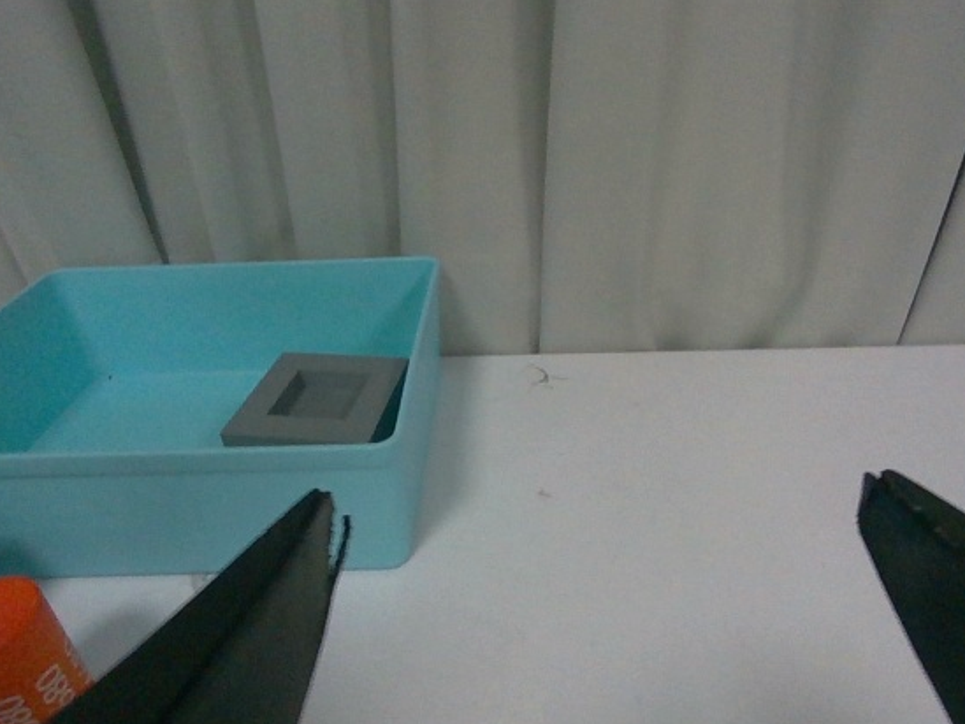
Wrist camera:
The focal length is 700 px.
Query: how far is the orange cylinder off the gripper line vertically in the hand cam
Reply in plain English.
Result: Just 0.204 m down.
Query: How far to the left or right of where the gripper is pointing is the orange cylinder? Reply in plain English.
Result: 0.221 m left to line up with the orange cylinder.
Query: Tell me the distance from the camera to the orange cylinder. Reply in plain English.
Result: That's 0.298 m.
